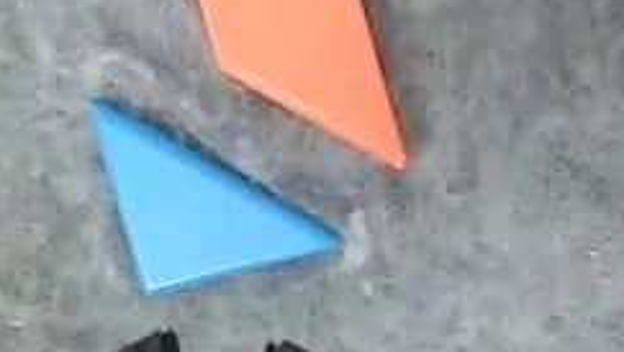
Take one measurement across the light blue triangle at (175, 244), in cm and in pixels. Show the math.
Actual size ~ 2.4 cm
Edges: (149, 292), (221, 164)
Size in pixels = sqrt((221 - 149)**2 + (292 - 164)**2) = 147 px
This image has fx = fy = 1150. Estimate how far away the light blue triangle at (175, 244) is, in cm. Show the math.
Depth = focal length * actual size / size in pixels = 1150 * 2.4 / 147 = 18.8 cm
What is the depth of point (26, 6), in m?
0.20
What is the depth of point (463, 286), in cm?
19.3
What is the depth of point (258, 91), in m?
0.19
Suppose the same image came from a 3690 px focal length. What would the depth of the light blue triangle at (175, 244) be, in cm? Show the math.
Depth = focal length * actual size / size in pixels = 3690 * 2.4 / 147 = 60.2 cm
